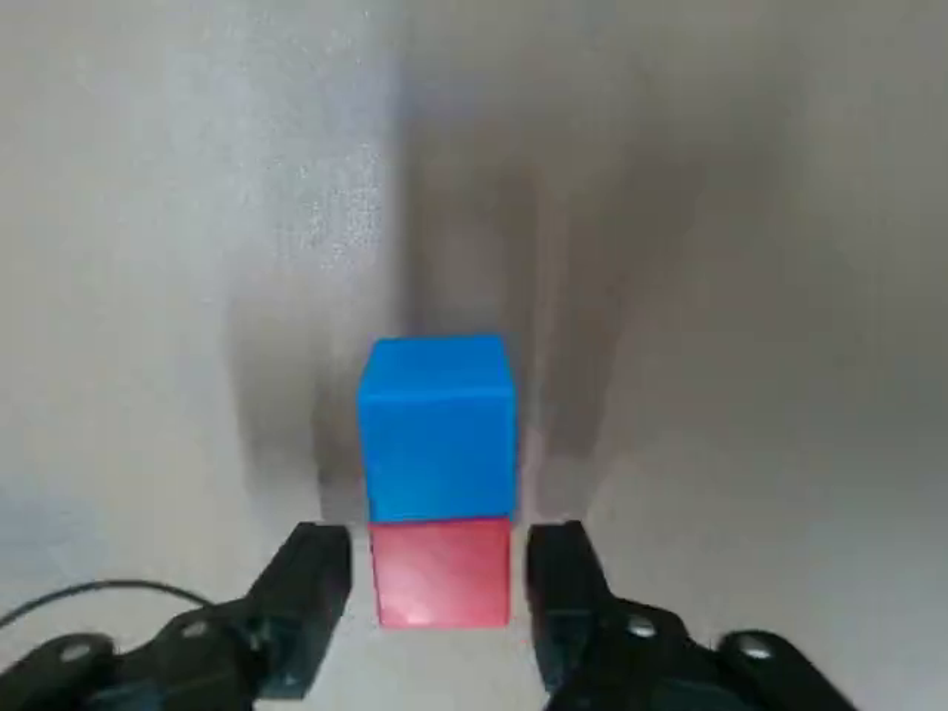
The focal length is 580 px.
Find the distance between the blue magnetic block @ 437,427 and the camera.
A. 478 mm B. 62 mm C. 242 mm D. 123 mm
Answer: D
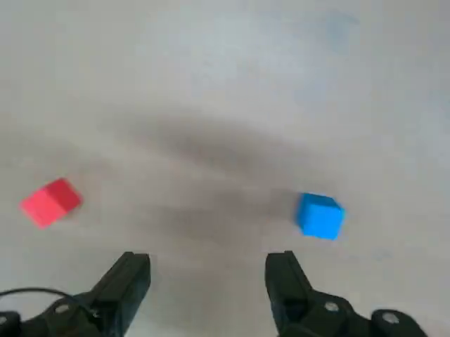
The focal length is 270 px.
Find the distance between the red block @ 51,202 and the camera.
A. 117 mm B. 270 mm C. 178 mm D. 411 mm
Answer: B
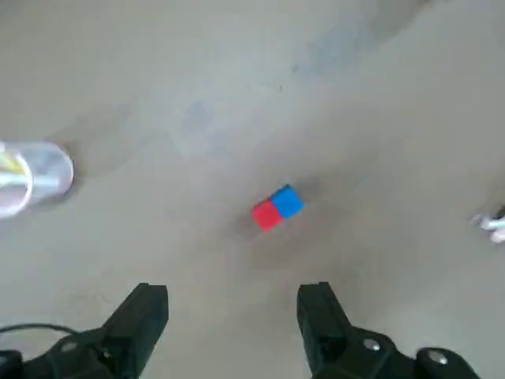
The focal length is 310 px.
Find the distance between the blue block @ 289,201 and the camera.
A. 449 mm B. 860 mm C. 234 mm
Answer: A
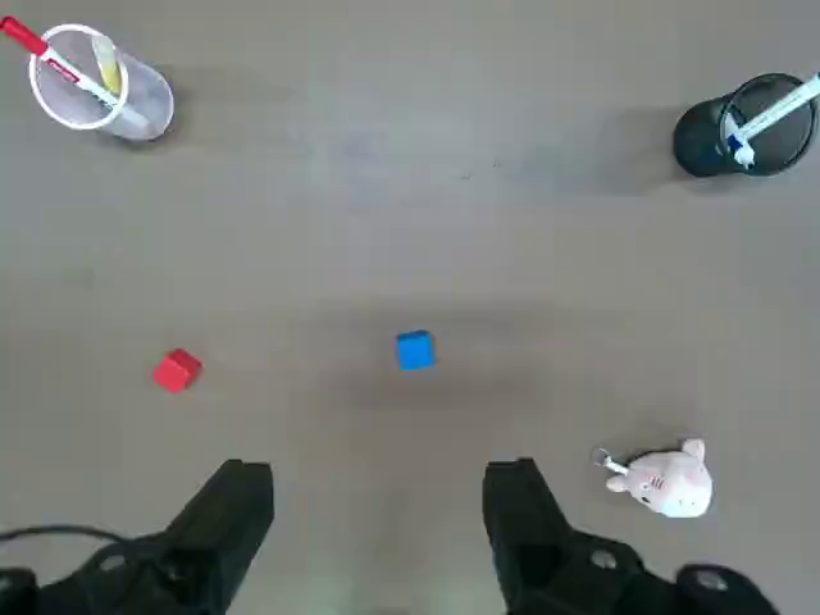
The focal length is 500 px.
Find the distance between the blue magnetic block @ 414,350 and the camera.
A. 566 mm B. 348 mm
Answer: A
